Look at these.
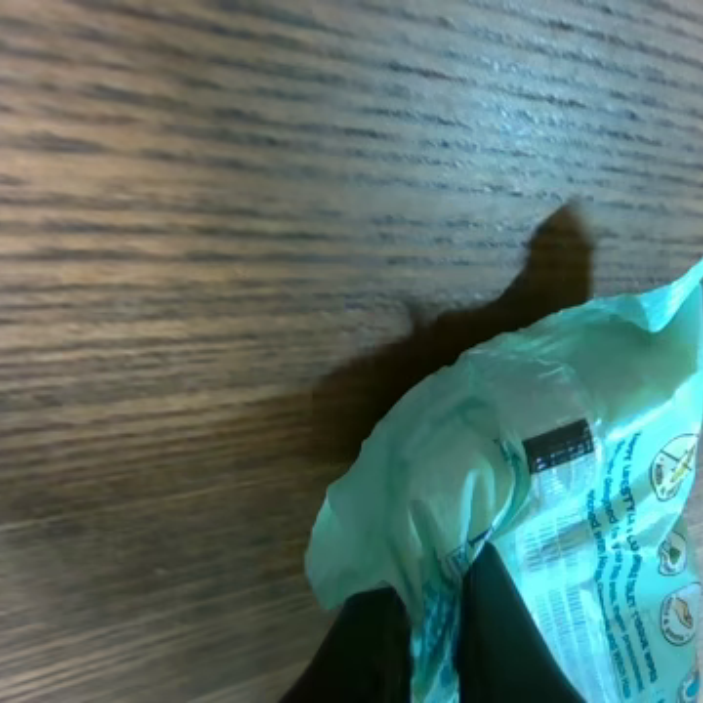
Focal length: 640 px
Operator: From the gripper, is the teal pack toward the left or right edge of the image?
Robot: Right.
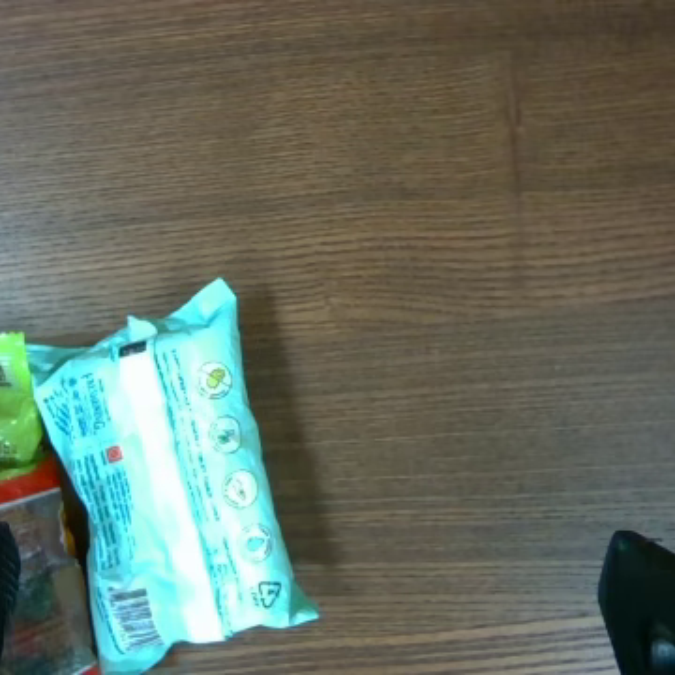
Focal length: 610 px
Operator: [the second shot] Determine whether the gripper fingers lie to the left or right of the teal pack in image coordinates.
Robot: Right.
